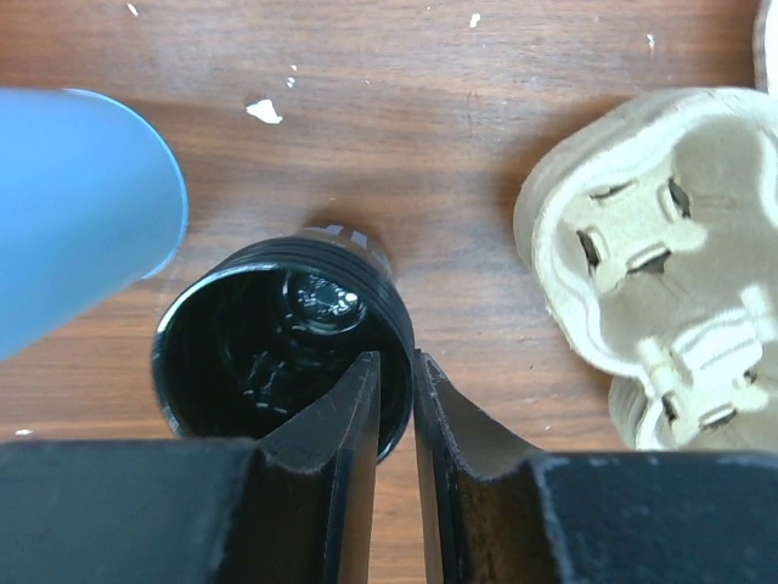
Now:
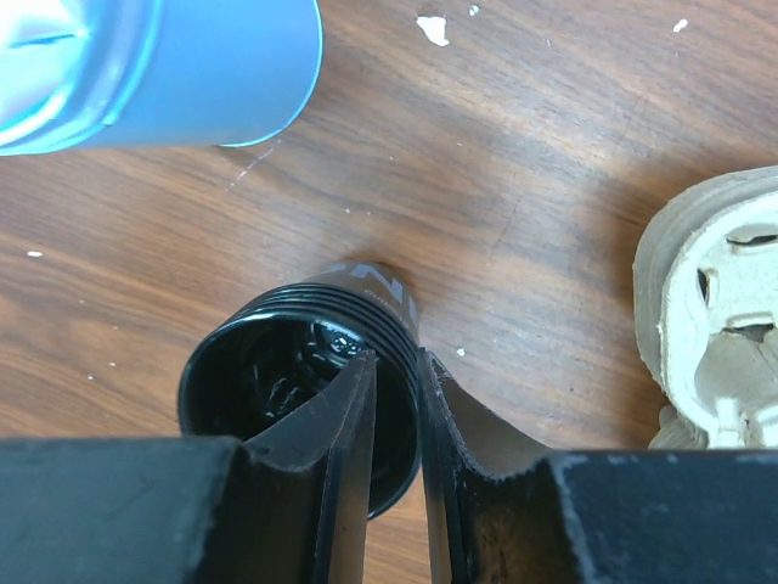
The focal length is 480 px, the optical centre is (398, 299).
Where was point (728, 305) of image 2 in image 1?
[621, 250]
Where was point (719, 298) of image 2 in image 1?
[609, 248]
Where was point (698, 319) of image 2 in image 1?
[578, 288]
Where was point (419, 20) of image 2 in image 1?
[249, 109]
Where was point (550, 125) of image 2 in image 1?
[402, 151]
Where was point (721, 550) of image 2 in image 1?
on the gripper
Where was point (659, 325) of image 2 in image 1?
[548, 306]
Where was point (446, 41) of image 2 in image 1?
[280, 118]
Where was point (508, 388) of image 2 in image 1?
[474, 388]
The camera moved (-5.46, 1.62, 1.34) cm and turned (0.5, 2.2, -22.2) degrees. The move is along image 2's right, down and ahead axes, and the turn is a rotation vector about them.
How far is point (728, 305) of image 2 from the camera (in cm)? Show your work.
In image 1: (621, 250)
Lens distortion: small
Without the rotation = (621, 250) rotated by (-0.5, -2.2, 22.2) degrees = (601, 338)
Parallax in x = 601 - 728 = -127 px
Pixels from centre = 601 - 398 = 203 px
Depth = (focal length * move right - pixels from centre * move ahead) / parallax = (480 * (-5.46) - 203 * 1.34) / (-127) = (-2620.8 - 272.02) / (-127) = -2892.82 / (-127) = 22.8 cm
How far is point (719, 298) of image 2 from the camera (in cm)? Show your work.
In image 1: (609, 248)
Lens distortion: small
Without the rotation = (609, 248) rotated by (-0.5, -2.2, 22.2) degrees = (590, 332)
Parallax in x = 590 - 719 = -129 px
Pixels from centre = 590 - 398 = 192 px
Depth = (focal length * move right - pixels from centre * move ahead) / parallax = (480 * (-5.46) - 192 * 1.34) / (-129) = (-2620.8 - 257.28) / (-129) = -2878.08 / (-129) = 22.3 cm
